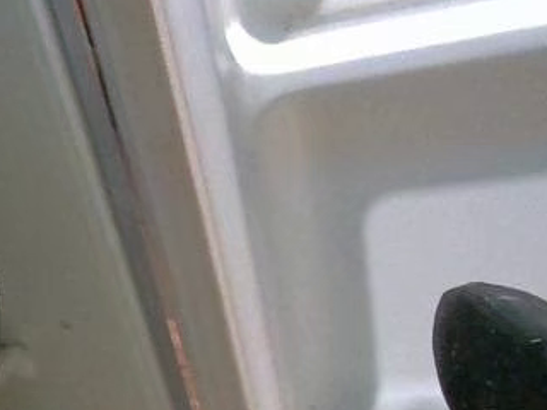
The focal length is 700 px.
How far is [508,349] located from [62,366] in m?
0.351

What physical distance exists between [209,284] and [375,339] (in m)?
0.081

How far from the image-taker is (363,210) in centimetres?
29.1

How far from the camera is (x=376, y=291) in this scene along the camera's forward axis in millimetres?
309

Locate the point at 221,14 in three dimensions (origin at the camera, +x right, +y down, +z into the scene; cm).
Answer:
(-1.6, -5.6, 21.0)

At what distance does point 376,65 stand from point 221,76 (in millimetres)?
50

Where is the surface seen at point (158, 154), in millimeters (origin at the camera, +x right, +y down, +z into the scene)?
(-53, -22, 307)

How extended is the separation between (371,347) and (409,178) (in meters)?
0.088

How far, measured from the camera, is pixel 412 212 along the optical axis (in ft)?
0.954

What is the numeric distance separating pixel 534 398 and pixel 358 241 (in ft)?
0.721

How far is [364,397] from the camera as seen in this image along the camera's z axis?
332 millimetres

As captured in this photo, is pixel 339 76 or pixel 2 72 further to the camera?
pixel 2 72

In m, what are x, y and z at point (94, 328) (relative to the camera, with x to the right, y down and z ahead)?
(-0.100, 0.069, 0.370)

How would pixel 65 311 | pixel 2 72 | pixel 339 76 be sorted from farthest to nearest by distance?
pixel 65 311, pixel 2 72, pixel 339 76

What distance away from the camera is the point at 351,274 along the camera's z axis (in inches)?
12.16

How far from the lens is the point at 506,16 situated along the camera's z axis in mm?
191

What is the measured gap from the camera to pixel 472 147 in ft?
0.903

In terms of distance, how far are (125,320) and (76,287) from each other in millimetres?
32

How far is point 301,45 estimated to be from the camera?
0.651 feet

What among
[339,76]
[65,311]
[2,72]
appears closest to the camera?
[339,76]

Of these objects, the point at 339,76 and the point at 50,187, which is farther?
the point at 50,187

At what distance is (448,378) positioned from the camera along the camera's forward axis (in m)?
0.100
